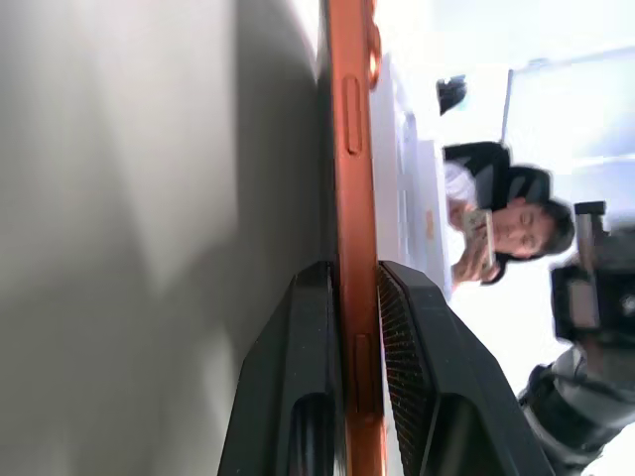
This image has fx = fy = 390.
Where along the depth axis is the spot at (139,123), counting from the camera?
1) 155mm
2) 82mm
2)
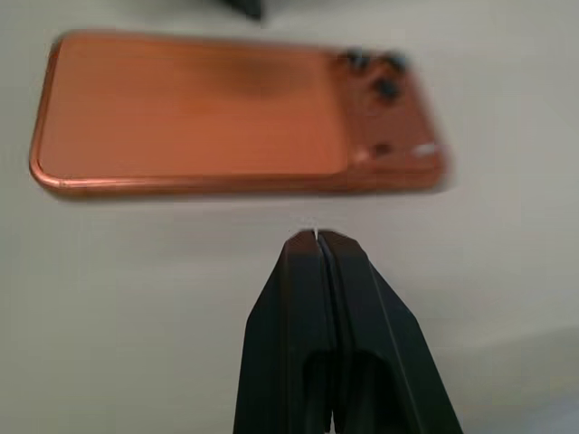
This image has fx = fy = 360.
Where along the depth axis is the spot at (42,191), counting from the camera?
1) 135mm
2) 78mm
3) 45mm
1)
